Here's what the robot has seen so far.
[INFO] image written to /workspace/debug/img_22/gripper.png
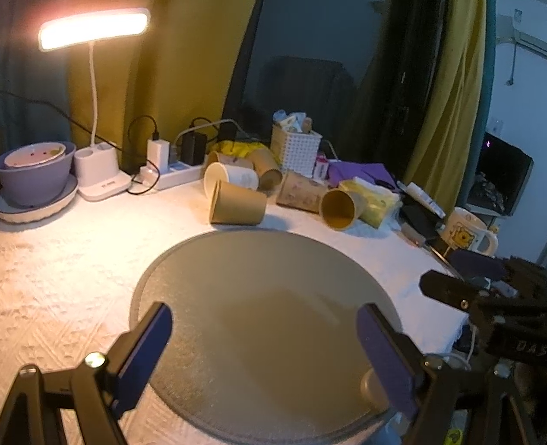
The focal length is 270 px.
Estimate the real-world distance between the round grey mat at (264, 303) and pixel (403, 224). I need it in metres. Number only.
0.364
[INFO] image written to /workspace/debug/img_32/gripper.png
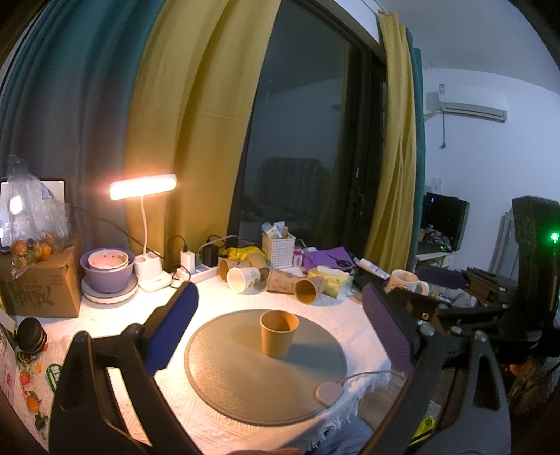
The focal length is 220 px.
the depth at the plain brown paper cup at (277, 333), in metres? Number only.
0.334
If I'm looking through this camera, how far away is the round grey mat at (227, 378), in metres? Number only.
0.294
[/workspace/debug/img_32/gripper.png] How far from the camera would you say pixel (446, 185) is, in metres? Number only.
1.663
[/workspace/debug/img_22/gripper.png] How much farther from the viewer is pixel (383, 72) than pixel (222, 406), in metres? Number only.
0.883
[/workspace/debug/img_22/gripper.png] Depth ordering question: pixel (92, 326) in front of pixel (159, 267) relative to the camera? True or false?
True
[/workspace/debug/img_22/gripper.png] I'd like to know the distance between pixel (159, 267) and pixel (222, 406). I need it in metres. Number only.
0.184
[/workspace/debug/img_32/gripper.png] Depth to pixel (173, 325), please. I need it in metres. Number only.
0.085
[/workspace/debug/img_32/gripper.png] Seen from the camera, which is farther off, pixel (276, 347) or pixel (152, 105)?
pixel (152, 105)
